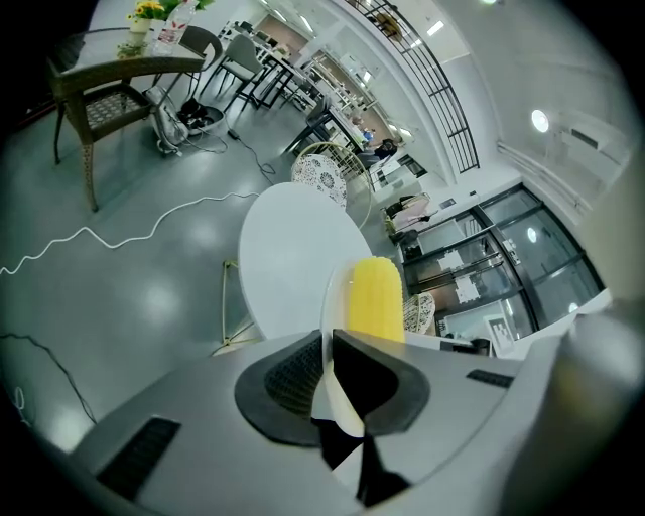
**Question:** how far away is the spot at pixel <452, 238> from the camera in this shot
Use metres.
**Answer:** Maybe 3.401 m.

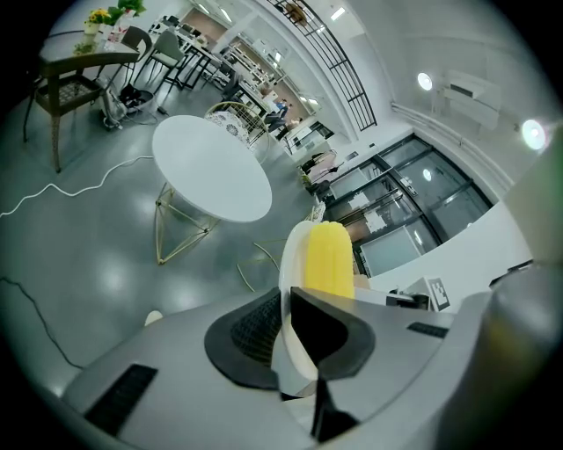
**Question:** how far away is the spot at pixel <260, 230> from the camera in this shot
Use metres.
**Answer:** Maybe 1.471 m.

